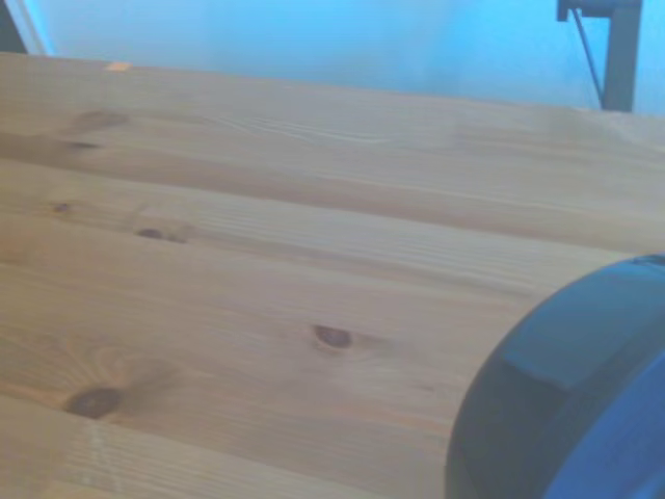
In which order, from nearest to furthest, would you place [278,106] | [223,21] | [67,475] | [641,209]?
1. [67,475]
2. [641,209]
3. [278,106]
4. [223,21]

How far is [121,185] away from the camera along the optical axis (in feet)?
1.607

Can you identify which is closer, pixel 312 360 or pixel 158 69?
pixel 312 360

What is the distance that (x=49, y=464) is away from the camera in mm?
328

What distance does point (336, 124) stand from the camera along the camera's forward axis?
1.752 feet

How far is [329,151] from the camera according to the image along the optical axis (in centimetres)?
50.5

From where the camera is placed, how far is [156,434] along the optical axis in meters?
0.336

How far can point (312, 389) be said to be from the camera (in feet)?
1.149

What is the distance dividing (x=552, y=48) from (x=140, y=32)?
1.793ft

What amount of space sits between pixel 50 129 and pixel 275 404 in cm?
35.0

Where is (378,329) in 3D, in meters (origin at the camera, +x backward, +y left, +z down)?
(-0.376, -0.028, 0.045)

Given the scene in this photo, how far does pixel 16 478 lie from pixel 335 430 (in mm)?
161

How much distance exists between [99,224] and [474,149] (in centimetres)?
28.5

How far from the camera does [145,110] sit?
56.7 centimetres

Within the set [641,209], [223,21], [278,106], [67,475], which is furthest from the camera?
[223,21]

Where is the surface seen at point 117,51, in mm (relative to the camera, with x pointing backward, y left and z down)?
(-927, 306, -290)

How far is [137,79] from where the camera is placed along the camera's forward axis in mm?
609

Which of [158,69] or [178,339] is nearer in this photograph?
[178,339]

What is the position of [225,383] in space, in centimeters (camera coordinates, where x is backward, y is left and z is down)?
(-35.5, 5.8, 7.3)

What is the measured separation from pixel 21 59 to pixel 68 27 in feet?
1.017

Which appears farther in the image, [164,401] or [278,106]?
[278,106]

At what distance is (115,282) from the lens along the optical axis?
41.7cm

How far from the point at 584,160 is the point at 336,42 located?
1.461ft
